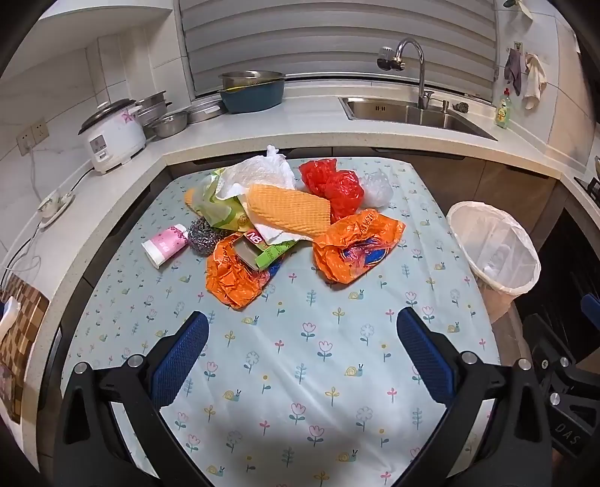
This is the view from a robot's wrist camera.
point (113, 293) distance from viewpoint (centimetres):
31.4
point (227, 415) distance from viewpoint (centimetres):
18.5
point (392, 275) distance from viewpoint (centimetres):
29.4
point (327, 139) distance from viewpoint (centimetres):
53.9
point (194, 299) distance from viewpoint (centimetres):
29.7
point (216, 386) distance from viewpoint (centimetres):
20.9
